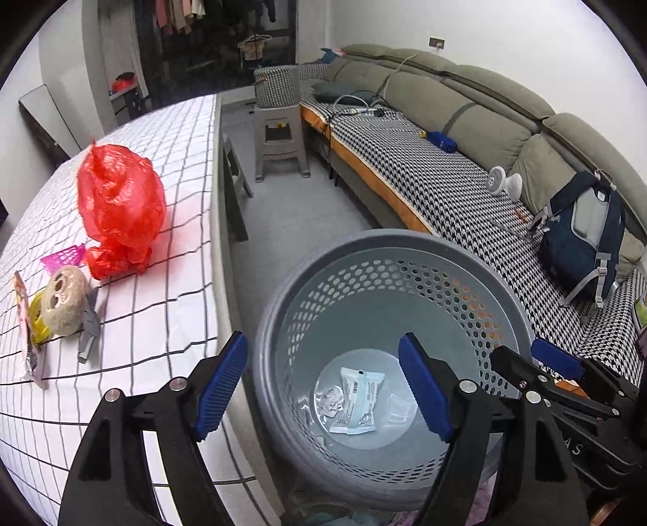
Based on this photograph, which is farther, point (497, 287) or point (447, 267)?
point (447, 267)

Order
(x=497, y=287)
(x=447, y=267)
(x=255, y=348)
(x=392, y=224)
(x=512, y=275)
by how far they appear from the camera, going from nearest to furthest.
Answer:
1. (x=255, y=348)
2. (x=497, y=287)
3. (x=447, y=267)
4. (x=512, y=275)
5. (x=392, y=224)

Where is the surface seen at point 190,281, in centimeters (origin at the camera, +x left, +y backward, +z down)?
(10.9, -18.2, 0.8)

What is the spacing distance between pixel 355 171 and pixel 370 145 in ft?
0.625

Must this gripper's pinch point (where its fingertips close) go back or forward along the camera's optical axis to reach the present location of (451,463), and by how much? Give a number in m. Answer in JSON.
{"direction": "back", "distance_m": 0.089}

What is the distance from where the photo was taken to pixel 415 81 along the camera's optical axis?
3.810 ft

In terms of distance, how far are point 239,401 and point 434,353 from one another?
0.930 ft

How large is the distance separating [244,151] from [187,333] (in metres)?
2.025

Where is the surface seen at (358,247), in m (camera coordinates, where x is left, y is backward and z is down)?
(-0.035, -0.253, -0.024)

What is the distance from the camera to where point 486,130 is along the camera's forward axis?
0.875 m

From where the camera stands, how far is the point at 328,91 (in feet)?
4.348

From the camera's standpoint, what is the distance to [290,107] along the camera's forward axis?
122.4 centimetres

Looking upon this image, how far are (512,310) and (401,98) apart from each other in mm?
1601

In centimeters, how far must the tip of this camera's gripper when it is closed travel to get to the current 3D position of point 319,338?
19.7

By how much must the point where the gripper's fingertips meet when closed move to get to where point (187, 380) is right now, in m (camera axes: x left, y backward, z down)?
(0.049, 0.058, 0.004)

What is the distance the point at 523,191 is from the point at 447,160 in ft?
1.247

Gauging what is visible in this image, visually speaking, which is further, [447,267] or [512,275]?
[512,275]

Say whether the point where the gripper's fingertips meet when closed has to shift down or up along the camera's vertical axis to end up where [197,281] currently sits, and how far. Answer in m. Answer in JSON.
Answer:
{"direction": "up", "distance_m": 0.026}

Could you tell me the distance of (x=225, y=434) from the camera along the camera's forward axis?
112mm

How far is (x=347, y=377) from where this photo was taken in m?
0.375

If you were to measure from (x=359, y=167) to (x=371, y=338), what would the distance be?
2.755ft

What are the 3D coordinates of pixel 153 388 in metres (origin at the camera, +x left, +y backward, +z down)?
(0.118, -0.128, 0.081)

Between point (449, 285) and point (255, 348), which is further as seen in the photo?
point (449, 285)

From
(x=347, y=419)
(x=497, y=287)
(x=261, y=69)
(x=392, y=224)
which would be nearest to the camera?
(x=497, y=287)

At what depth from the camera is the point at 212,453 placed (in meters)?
0.106

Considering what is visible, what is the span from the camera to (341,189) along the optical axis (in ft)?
4.882

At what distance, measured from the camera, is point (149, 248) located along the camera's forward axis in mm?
182
